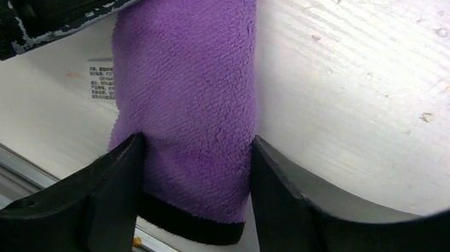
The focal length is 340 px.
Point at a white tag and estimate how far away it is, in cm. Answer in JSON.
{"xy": [101, 69], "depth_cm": 16.8}
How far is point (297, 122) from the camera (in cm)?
15.3
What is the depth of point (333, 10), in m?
0.144
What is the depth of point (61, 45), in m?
0.171
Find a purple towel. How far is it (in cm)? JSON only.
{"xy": [185, 42], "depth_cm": 12.9}
